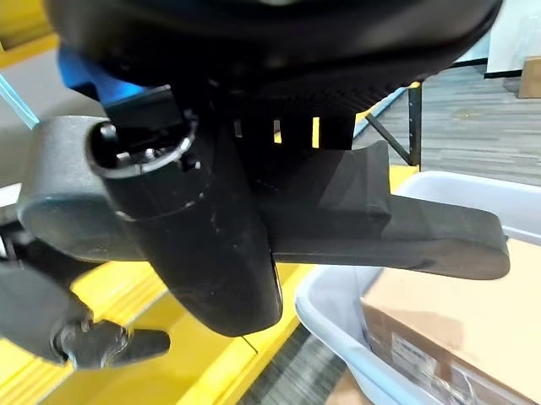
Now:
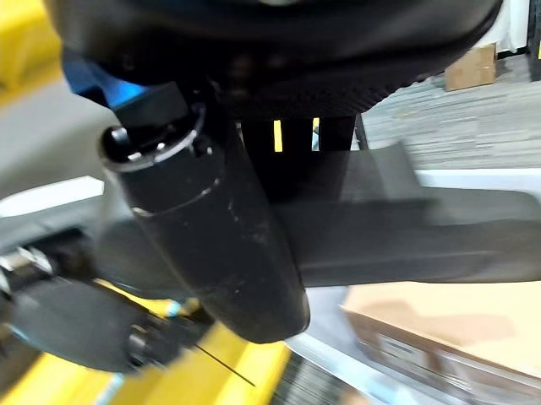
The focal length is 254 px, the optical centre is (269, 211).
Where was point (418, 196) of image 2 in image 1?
moved
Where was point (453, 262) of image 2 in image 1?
moved
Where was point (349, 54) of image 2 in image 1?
on the gripper
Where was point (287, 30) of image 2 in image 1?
on the gripper
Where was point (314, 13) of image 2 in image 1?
on the gripper
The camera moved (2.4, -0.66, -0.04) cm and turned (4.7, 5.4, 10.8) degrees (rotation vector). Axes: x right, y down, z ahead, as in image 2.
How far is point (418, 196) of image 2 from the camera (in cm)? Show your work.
Match in image 1: it moved, so can't triangulate
Estimated depth ~ 8.4 cm
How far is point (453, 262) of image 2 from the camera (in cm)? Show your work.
Match in image 1: it moved, so can't triangulate
Estimated depth ~ 8.9 cm
